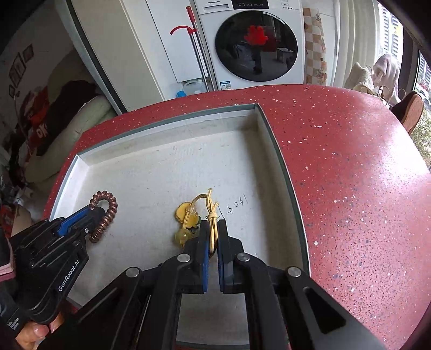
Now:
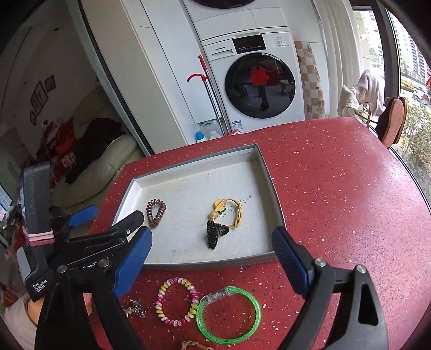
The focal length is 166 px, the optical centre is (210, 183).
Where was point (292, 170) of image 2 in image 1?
[314, 155]
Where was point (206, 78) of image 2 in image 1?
[193, 31]
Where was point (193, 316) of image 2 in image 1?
out of view
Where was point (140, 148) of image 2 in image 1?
[114, 109]
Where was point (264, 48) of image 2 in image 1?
[267, 7]
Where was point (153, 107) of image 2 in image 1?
[128, 64]
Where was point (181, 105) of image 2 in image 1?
[162, 61]
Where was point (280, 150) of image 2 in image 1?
[292, 119]
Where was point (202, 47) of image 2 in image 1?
[193, 0]
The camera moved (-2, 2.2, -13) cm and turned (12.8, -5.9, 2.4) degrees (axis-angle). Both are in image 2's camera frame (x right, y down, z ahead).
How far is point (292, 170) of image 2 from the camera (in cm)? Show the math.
Match in image 1: (314, 155)
Lens distortion: too large to triangulate
Depth by eye: about 27.6 cm
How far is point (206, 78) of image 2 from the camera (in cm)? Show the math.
Match in image 1: (193, 31)
Lens distortion: too large to triangulate
Depth by eye: about 80.1 cm
